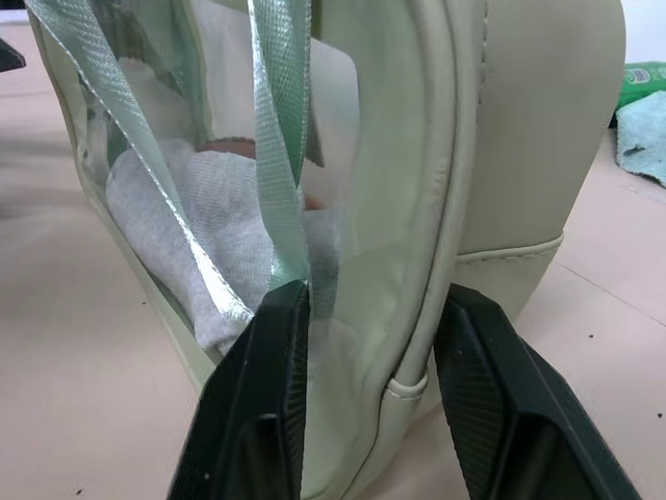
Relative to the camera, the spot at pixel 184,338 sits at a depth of 16.7cm.
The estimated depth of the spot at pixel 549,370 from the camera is 6.5cm.
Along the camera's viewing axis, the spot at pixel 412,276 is 7.4cm out.
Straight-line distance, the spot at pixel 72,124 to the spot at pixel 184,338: 14.1cm.
